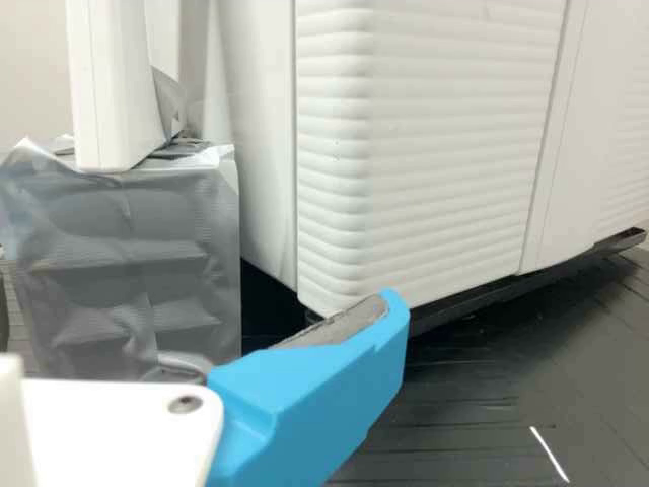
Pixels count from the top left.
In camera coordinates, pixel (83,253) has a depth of 7.3 inches.
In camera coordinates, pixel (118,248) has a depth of 7.4 inches.
